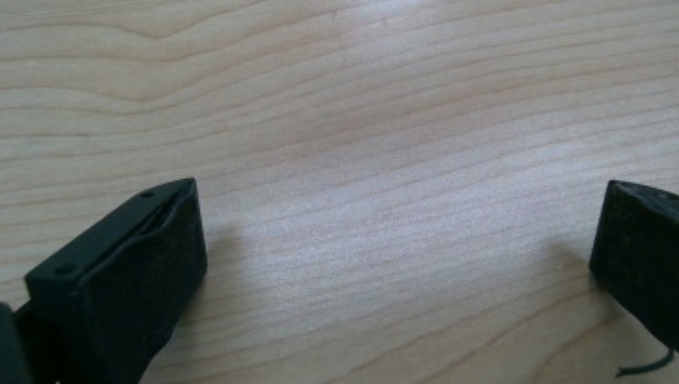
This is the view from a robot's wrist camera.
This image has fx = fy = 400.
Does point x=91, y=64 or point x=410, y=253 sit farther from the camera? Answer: point x=91, y=64
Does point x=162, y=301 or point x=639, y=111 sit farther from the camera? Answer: point x=639, y=111
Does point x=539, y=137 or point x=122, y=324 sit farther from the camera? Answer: point x=539, y=137
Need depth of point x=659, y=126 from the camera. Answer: 108 millimetres
